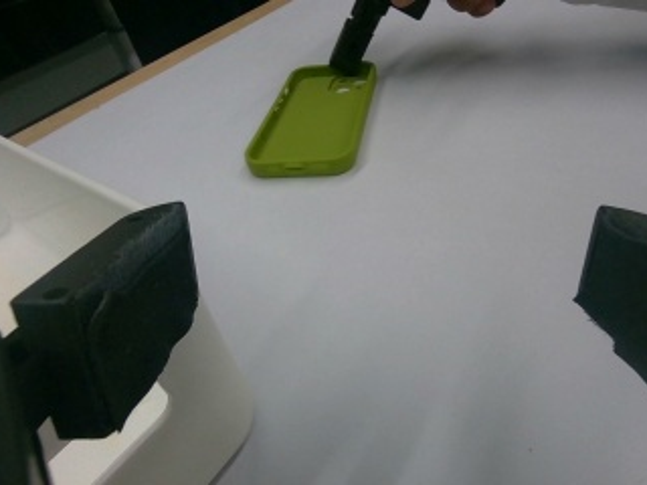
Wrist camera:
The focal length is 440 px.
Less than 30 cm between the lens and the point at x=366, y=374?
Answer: yes
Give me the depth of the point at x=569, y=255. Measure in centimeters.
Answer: 20 cm
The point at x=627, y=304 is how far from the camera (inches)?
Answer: 3 in
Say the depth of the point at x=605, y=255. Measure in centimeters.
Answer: 8 cm
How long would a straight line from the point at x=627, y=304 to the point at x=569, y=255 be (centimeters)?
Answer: 14 cm
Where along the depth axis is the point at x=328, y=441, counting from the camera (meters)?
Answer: 0.16 m
